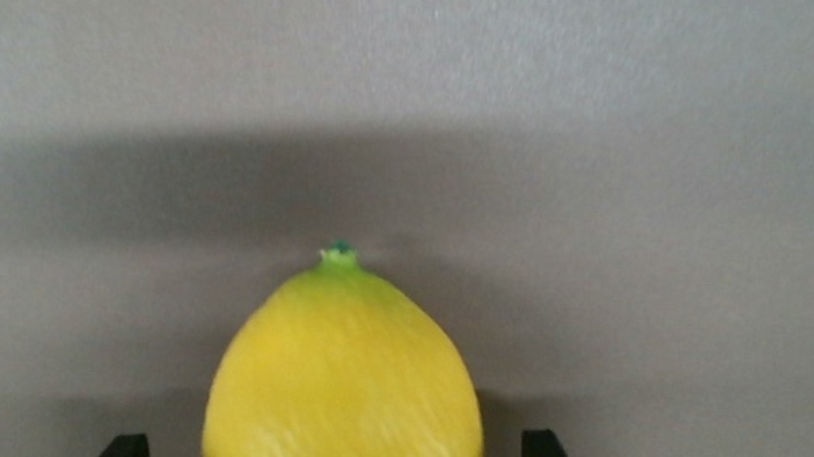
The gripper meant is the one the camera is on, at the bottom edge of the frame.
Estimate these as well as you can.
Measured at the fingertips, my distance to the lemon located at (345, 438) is 4.7cm.
